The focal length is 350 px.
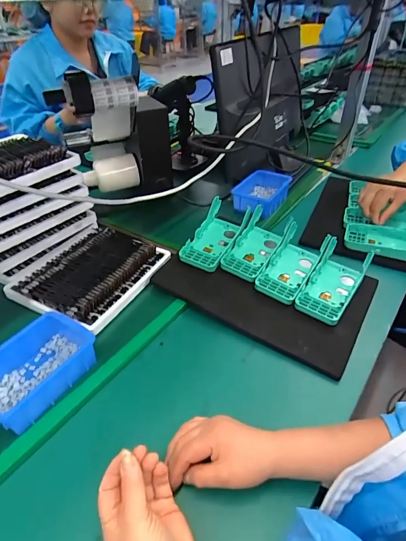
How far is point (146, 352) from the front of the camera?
53.3 cm

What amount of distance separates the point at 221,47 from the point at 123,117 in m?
0.229

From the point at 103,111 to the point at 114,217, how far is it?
24.8 centimetres

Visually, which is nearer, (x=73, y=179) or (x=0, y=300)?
(x=0, y=300)

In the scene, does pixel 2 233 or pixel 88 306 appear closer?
pixel 88 306

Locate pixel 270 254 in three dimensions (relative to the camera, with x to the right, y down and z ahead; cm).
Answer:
(13.0, -3.1, 67.1)

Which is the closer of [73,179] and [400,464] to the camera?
[400,464]

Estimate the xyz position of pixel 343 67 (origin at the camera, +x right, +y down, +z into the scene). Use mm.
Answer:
(906, -1315, 2264)

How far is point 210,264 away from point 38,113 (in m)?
0.814

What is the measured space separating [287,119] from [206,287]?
22.47 inches

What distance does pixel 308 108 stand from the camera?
134.2cm

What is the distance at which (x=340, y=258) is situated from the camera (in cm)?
68.1

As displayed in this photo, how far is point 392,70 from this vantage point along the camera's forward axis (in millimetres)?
1496

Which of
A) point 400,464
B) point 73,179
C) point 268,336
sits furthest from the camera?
point 73,179

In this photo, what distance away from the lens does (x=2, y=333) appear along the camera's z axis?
0.549m

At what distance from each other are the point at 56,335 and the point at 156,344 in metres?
0.149

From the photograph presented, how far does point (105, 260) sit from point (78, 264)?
48 millimetres

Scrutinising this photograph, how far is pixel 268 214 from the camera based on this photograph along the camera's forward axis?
0.783 metres

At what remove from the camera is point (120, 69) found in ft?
3.793

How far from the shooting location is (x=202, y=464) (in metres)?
0.375

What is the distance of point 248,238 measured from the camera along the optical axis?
704 millimetres

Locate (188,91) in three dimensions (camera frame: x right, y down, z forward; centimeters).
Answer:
(-3.6, -45.2, 88.3)

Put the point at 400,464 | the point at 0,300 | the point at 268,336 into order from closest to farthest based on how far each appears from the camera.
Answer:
the point at 400,464 → the point at 268,336 → the point at 0,300
